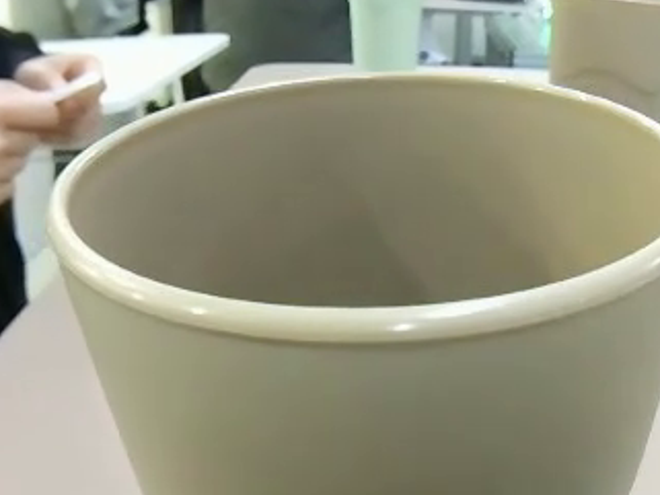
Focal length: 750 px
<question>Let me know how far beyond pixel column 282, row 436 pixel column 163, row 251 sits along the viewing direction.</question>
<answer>43 millimetres</answer>
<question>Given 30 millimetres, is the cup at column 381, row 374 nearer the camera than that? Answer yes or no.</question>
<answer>No</answer>
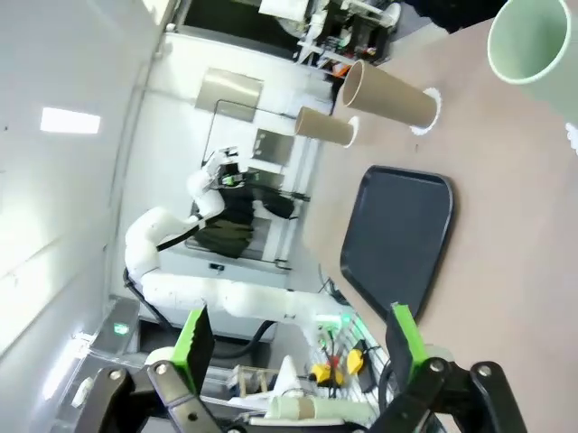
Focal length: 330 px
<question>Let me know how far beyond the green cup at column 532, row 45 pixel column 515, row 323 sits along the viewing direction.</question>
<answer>99 millimetres</answer>
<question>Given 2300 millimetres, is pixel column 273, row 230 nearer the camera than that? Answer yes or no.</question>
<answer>No</answer>
